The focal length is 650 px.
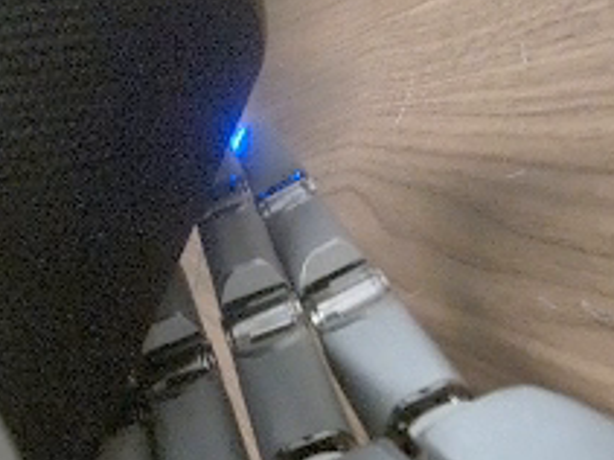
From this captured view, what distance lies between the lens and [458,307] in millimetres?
236

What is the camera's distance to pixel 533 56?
0.228 m

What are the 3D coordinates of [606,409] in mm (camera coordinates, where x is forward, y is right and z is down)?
(173, 72, 42)

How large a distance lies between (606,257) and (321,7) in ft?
0.902

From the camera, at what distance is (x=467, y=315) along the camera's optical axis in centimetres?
23.0

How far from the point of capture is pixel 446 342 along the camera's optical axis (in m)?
0.237

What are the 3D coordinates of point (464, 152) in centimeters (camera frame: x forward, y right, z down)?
(25.3, 5.3, -2.3)

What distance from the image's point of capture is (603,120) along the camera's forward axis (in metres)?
0.196

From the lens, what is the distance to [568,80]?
0.695ft

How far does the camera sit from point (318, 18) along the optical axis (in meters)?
0.419

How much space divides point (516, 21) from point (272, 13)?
0.303 m

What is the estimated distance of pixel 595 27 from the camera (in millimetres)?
207

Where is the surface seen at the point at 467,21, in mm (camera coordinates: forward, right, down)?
(266, 55, -68)

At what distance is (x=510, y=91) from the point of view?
23.5 cm
